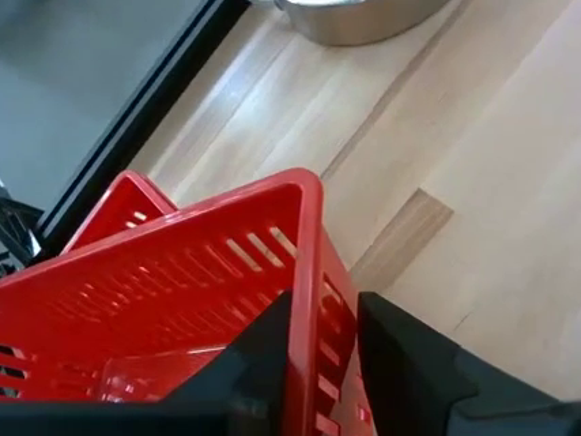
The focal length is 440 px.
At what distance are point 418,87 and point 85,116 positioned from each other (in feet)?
6.24

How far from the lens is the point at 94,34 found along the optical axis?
202.0 centimetres

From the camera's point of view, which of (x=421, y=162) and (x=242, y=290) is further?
(x=421, y=162)

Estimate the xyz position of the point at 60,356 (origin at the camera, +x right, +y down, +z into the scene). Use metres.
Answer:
(-0.108, 0.065, 0.203)

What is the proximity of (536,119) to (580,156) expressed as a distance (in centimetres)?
2.7

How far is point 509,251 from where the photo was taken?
0.672 ft

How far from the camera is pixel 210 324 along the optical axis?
0.566ft

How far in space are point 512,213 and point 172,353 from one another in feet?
0.56

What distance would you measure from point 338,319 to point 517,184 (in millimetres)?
152

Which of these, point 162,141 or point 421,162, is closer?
point 421,162

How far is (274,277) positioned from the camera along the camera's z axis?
0.14 meters

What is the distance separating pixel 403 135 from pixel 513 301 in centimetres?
10.4

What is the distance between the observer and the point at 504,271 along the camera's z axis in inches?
7.99

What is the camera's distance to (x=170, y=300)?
0.16 metres

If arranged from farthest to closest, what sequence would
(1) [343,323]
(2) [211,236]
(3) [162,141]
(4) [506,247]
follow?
1. (3) [162,141]
2. (4) [506,247]
3. (2) [211,236]
4. (1) [343,323]

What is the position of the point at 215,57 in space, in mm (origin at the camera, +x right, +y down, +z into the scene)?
(-55, -117, 327)

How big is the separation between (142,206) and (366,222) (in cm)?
11.9

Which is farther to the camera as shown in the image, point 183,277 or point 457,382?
point 183,277

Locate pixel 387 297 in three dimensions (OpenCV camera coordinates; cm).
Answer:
(4.9, 4.1, 22.3)

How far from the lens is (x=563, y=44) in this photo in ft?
0.73

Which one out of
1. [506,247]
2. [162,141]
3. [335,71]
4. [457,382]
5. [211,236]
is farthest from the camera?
[162,141]

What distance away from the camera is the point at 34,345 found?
0.19 m

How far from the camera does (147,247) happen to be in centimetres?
14.0
